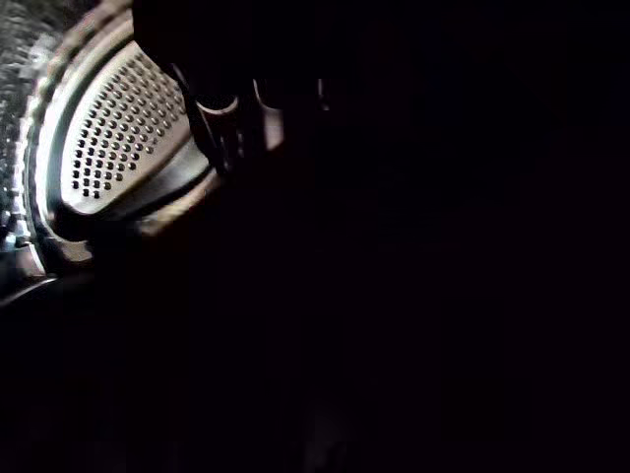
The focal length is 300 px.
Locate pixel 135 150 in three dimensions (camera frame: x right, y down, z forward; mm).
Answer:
(-231, -118, 365)

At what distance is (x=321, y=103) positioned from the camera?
0.08 meters

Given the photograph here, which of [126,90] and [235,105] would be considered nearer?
[235,105]

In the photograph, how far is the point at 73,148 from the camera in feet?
1.27

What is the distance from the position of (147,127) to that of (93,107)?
8.6cm

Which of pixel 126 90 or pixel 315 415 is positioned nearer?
pixel 315 415

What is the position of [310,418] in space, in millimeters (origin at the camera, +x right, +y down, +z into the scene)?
(-3, 37, 63)

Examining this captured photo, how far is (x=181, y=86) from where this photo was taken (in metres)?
0.10

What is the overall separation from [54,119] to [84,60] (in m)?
0.09

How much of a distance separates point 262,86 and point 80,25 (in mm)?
419

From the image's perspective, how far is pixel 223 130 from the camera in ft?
0.33

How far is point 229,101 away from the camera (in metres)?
0.09

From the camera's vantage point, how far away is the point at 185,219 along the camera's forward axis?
107 mm

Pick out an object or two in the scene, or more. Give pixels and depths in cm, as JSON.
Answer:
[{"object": "perforated metal drum", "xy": [119, 129], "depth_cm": 40.4}]

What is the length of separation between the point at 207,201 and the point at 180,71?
40 mm

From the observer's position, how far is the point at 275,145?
0.09 m

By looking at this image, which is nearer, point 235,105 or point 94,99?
point 235,105

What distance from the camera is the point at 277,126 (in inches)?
3.61
